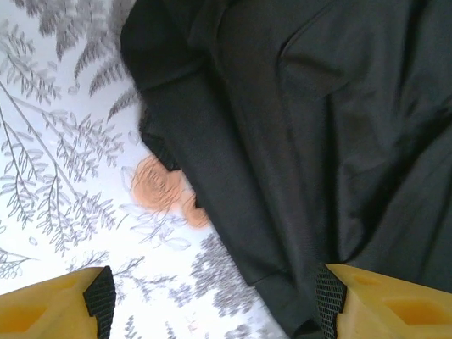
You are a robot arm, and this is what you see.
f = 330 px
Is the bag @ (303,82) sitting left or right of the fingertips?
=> The bag @ (303,82) lies to the gripper's right.
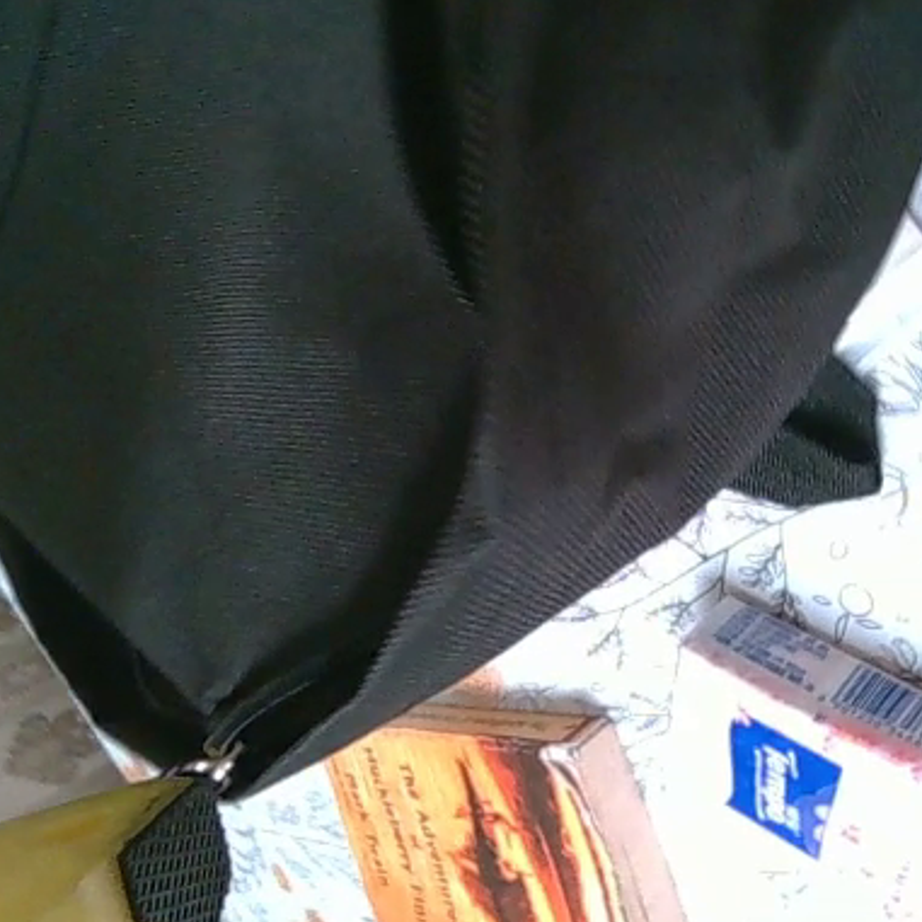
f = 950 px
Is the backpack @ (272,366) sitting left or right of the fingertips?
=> The backpack @ (272,366) lies to the gripper's left.
